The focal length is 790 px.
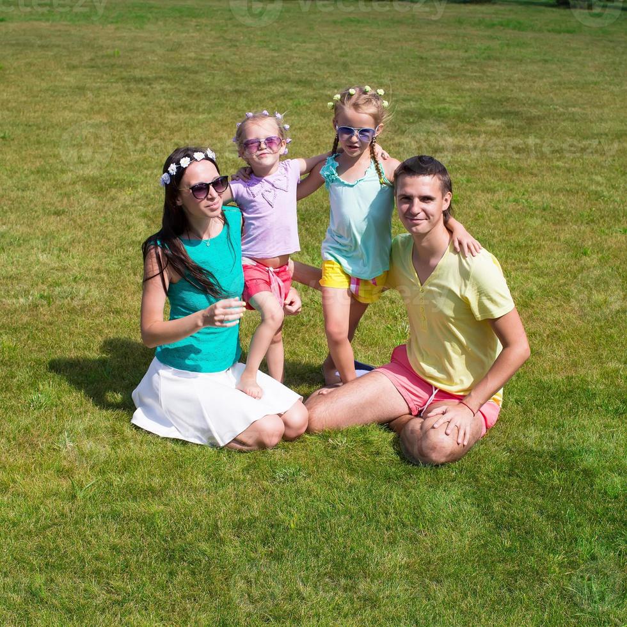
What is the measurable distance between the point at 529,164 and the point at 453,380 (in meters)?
8.26

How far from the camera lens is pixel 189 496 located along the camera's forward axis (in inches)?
170

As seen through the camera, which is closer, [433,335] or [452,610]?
[452,610]

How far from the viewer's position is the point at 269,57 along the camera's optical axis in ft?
78.1

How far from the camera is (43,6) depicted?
113ft

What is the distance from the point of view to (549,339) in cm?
654

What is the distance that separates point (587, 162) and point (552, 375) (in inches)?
297

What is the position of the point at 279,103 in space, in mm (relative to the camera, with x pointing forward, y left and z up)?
(16797, 715, 4461)

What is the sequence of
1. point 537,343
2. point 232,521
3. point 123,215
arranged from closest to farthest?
1. point 232,521
2. point 537,343
3. point 123,215

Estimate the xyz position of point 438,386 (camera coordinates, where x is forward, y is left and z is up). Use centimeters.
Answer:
(482, -76, -44)

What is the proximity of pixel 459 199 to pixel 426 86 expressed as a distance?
9987 millimetres

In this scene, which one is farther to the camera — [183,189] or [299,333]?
[299,333]

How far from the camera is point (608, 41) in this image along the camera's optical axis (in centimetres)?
3042

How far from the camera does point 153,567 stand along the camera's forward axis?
12.5ft

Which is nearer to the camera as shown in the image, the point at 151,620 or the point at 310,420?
the point at 151,620

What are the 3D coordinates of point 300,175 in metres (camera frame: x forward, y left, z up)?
(5.38, 0.09, 0.94)

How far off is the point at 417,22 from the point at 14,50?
21.4 metres

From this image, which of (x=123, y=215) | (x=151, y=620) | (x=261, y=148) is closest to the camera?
(x=151, y=620)

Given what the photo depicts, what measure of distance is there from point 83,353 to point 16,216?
149 inches

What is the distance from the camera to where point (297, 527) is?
411 centimetres

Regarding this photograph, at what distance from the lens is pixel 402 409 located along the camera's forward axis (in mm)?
4941

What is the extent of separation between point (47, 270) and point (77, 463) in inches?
138

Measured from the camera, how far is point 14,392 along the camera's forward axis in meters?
5.43
